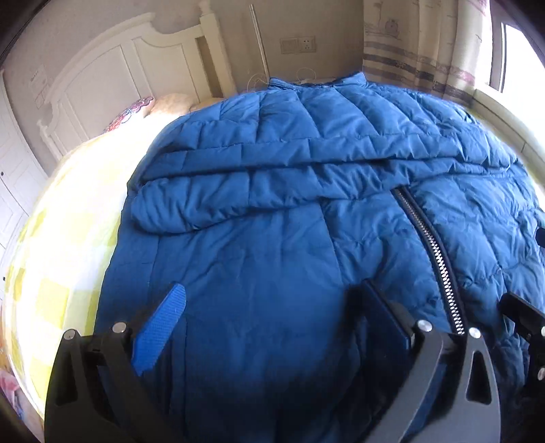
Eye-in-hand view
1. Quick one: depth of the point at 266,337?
Somewhere near 0.096 m.
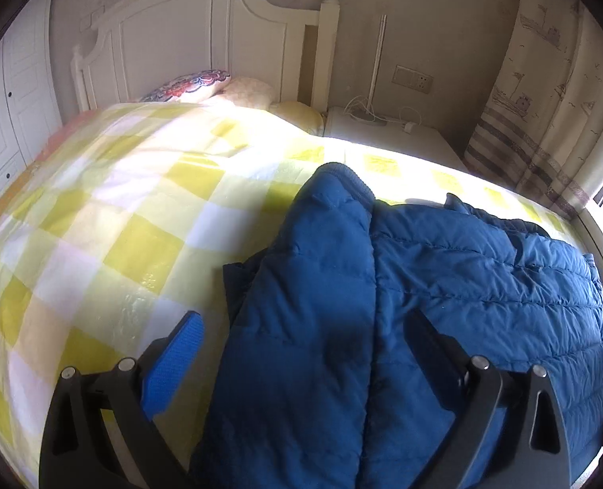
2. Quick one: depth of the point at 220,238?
Somewhere near 0.217 m.
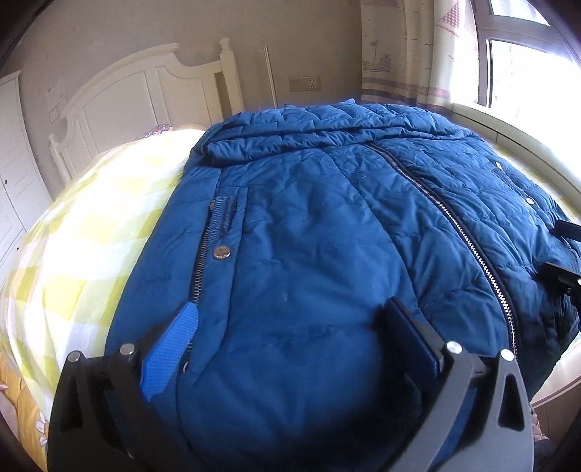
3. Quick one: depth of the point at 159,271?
Somewhere near 0.148 m.
